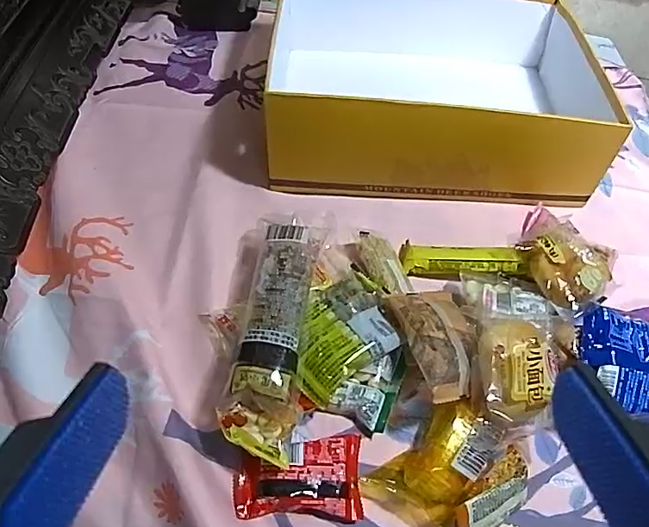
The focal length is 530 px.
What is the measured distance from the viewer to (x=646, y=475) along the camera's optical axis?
0.073 meters

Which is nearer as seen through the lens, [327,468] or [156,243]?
[327,468]

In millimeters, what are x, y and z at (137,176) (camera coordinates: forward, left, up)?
(508, 190, 86)

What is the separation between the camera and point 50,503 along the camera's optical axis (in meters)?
0.079

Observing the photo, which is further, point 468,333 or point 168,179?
point 168,179

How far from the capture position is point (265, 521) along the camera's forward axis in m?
0.347

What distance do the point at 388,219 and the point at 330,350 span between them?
0.528 feet

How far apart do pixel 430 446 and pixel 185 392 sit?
7.40 inches

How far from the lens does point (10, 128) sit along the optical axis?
0.409m

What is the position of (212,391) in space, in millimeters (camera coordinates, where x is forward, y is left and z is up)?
(397, 87, -100)

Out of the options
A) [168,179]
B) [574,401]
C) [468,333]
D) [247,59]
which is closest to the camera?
[574,401]

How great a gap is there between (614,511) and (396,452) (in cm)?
31.2

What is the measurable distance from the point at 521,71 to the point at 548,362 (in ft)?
1.409

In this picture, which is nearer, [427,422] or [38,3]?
[427,422]

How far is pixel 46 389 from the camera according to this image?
38.2 cm

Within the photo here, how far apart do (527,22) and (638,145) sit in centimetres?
20.6

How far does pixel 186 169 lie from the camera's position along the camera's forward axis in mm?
515

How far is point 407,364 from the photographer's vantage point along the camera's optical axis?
0.397m

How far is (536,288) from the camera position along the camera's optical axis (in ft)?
1.377

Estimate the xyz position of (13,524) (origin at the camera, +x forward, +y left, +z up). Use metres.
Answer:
(0.066, 0.049, -0.043)

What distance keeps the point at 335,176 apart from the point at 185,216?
145 millimetres

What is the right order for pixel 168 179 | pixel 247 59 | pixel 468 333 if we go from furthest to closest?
pixel 247 59, pixel 168 179, pixel 468 333

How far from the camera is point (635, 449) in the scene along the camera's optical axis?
3.10 inches
